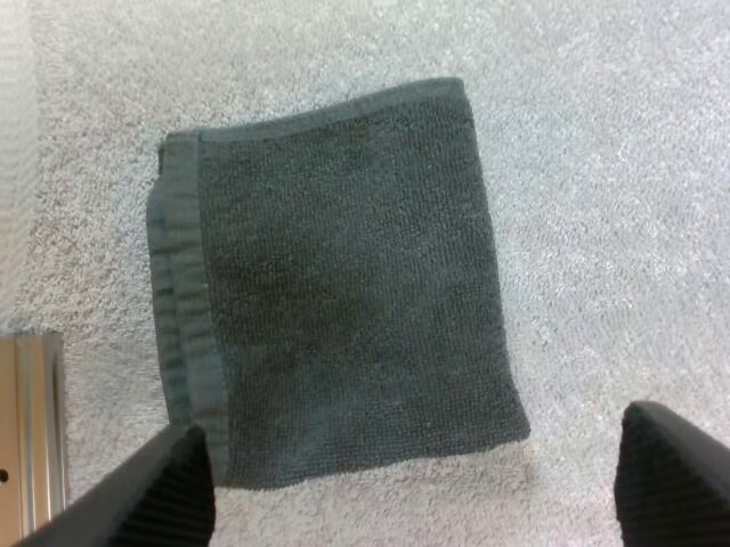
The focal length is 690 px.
the towel seen at (325, 279)_width - 14.6 cm
the towel seen at (325, 279) distance from lens - 29.8 cm
